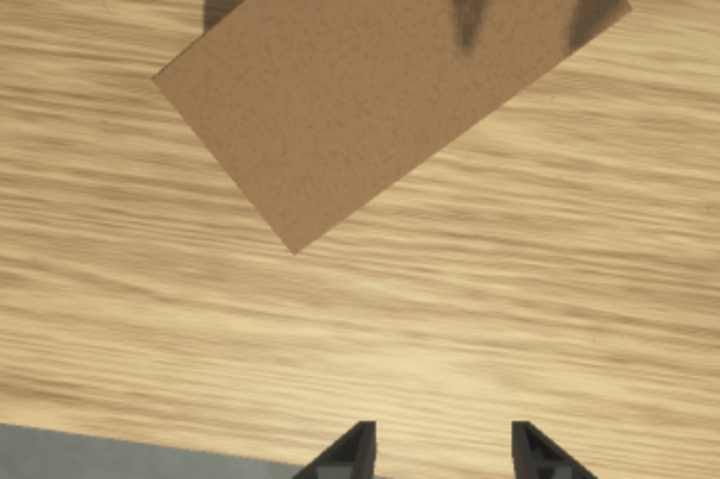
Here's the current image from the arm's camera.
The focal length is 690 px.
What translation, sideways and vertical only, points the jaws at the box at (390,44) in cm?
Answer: left by 1.7; up by 8.0
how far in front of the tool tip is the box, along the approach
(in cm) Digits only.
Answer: 10.2
